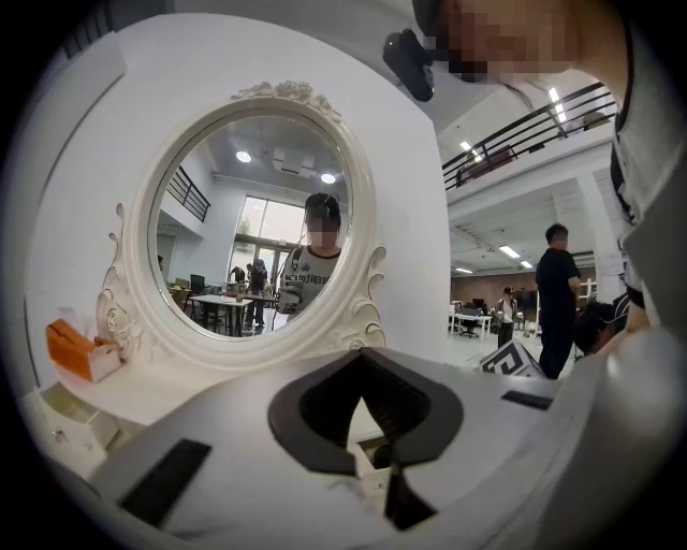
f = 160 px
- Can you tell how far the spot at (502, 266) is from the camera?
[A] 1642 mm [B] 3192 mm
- [B]
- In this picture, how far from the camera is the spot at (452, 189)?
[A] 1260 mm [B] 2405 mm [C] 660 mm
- [B]
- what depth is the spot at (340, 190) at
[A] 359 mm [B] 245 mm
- [A]
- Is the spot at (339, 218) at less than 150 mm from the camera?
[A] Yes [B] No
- [B]
